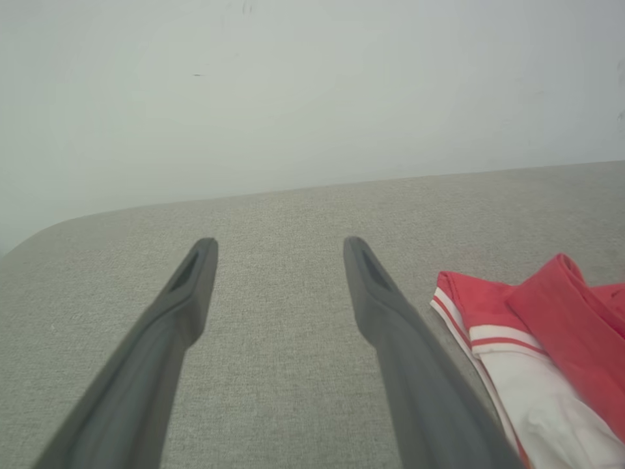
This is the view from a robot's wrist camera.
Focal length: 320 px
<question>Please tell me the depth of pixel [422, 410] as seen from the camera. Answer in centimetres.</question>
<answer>Roughly 5.9 cm from the viewpoint.</answer>
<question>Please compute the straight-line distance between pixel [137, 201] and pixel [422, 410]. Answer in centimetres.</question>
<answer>Best guess: 74.3 cm.</answer>
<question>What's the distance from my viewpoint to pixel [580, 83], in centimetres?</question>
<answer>It's 61.6 cm away.</answer>
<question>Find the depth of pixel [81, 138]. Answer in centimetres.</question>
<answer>Its depth is about 59.5 cm.</answer>
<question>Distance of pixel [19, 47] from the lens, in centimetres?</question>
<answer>I'd say 50.1 cm.</answer>
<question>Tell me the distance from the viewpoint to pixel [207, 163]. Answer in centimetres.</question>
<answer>Roughly 64.0 cm.</answer>
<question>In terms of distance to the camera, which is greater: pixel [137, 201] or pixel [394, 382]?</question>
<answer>Pixel [137, 201], by depth.</answer>
